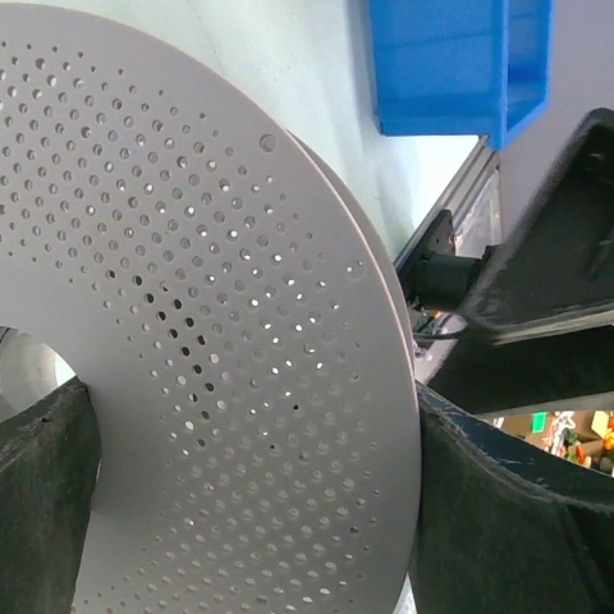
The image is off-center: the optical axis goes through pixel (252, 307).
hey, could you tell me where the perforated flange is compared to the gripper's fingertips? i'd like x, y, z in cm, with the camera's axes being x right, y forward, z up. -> [-4.9, -3.2, 4.7]
